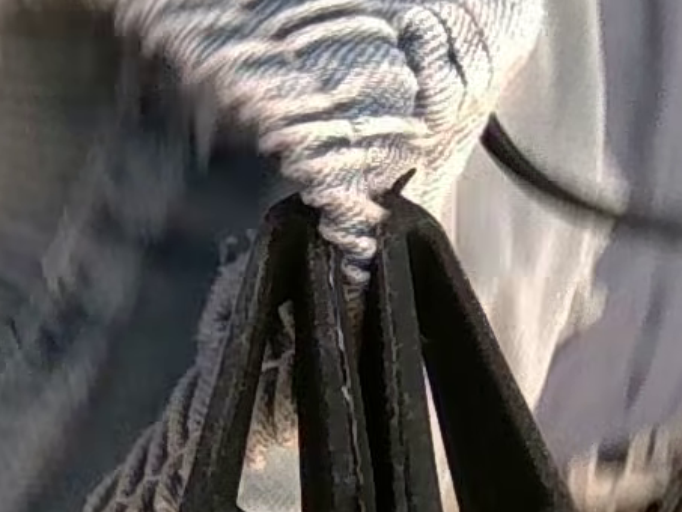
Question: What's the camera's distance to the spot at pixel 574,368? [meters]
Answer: 0.453 m.

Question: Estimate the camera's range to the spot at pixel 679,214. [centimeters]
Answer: 46.9 cm.

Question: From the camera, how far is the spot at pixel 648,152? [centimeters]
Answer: 44.2 cm.

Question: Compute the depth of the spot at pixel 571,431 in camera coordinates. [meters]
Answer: 0.472 m.

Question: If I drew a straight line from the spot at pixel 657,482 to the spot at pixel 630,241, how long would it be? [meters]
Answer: 1.177 m.

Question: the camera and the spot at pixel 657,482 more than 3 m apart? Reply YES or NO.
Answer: NO.

